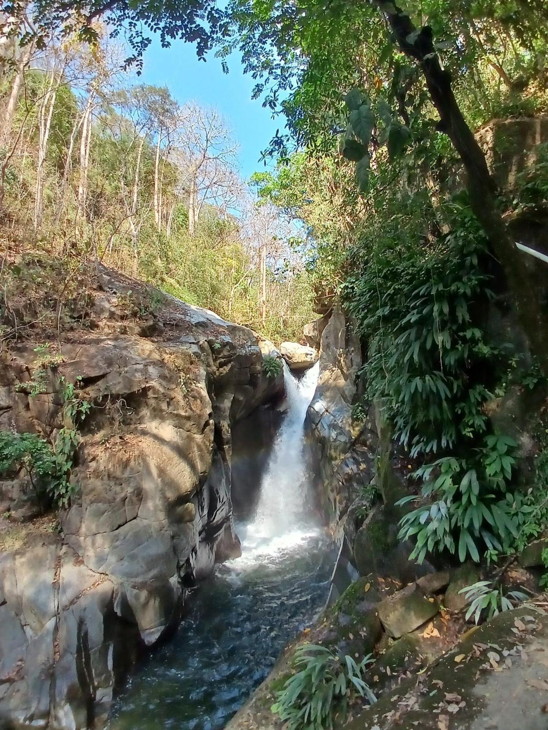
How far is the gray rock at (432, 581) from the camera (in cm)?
430.5
